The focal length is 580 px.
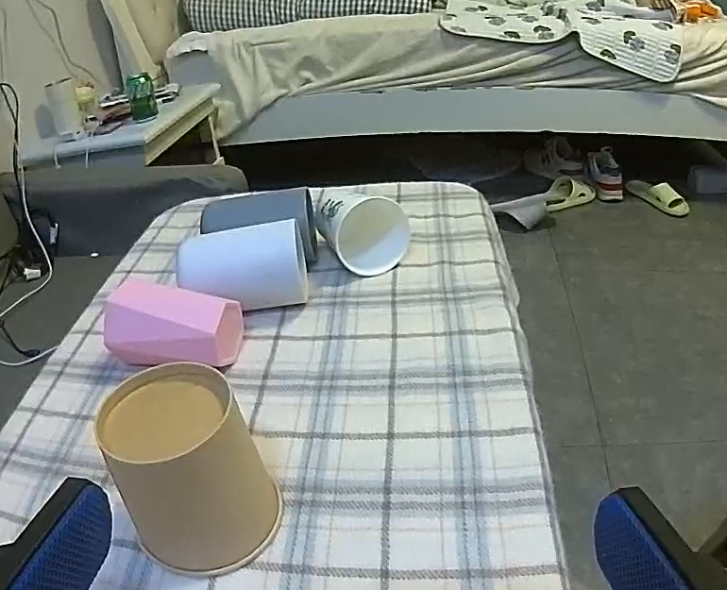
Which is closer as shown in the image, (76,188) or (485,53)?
(76,188)

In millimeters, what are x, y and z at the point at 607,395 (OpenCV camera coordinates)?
(483, 194, 1072)

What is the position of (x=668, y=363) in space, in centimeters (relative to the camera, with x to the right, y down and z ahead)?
(65.4, 14.2, 112.2)

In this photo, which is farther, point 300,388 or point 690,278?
point 690,278

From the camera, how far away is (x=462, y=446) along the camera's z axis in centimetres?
34.8

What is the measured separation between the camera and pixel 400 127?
1.678 m

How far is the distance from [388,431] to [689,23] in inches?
69.20

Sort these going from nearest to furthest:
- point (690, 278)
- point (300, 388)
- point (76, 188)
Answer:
1. point (300, 388)
2. point (76, 188)
3. point (690, 278)

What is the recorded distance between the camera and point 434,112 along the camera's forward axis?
5.383 feet

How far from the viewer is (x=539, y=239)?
1.592m

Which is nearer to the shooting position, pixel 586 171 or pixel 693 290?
pixel 693 290

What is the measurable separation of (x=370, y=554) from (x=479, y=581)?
0.197 feet

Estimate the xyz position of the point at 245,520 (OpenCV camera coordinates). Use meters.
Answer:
(-0.061, 0.116, 0.282)

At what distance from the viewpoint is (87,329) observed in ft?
1.643

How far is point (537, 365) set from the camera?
1164 mm

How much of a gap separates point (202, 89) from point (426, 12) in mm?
713

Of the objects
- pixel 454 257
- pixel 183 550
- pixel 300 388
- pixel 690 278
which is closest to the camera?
pixel 183 550

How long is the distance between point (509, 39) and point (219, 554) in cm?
157.3

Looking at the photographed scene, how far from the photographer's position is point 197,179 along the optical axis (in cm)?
101.7

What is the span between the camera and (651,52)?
1423mm

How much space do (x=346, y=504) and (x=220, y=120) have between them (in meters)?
1.600

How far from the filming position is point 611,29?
4.749 feet

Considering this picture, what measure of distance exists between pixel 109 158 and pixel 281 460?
1.120 metres
